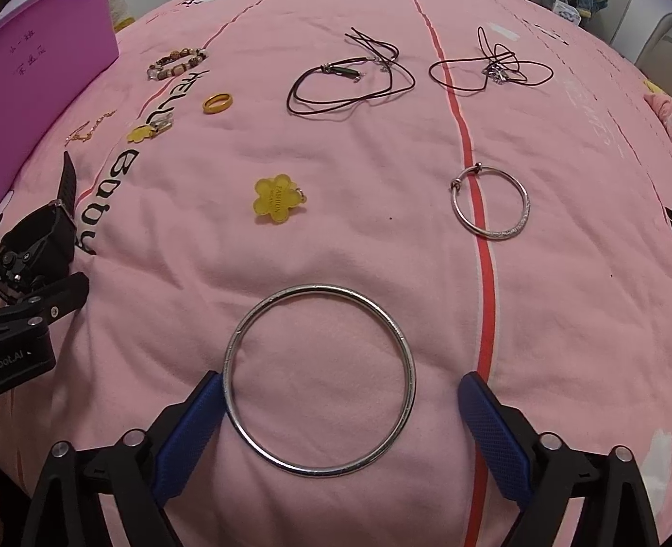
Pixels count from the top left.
[request] What's nearer the camera in this picture, point x=109, y=315 or point x=439, y=535?
[reply] Point x=439, y=535
[request] Quick one: depth of point x=181, y=385 in mm? Roughly is fine.
[reply] 94 millimetres
[request] What distance separates point x=379, y=495 from the camera in mm? Roughly is fine.
[reply] 80 millimetres
[request] From the camera's point of view, is point x=294, y=422 more than 190 millimetres away? Reply YES or NO.
[reply] NO
